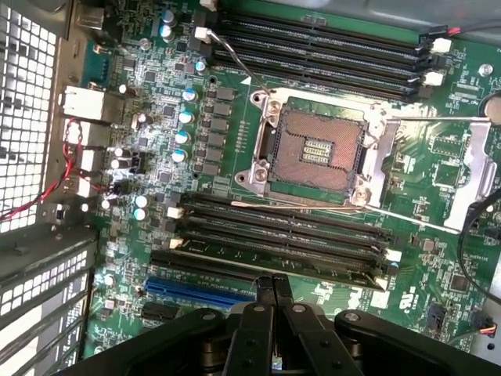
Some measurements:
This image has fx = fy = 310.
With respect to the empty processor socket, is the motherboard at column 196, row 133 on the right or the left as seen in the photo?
left
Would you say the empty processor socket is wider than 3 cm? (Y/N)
Y
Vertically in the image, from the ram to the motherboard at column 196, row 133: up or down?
up
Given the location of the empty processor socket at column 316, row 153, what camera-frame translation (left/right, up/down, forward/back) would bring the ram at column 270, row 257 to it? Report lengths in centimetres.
right: 3.2, up: 7.1, forward: 0.2
